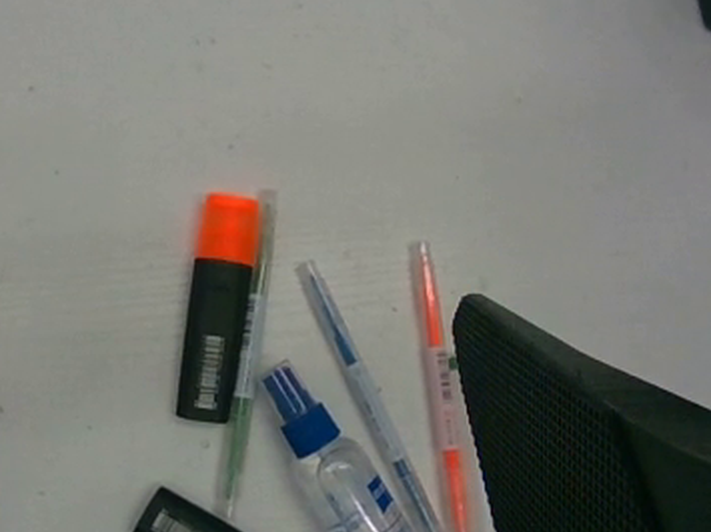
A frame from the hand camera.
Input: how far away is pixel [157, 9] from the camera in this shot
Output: 15.1 inches.
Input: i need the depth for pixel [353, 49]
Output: 16.1 inches.
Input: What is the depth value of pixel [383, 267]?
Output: 15.3 inches.
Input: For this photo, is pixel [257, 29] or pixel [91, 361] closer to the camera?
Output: Pixel [91, 361].
